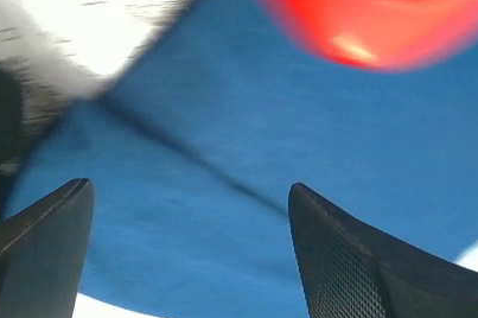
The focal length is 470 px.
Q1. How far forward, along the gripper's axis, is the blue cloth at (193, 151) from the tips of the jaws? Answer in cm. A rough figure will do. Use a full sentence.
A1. The approach depth from the fingertips to the blue cloth is about 3 centimetres.

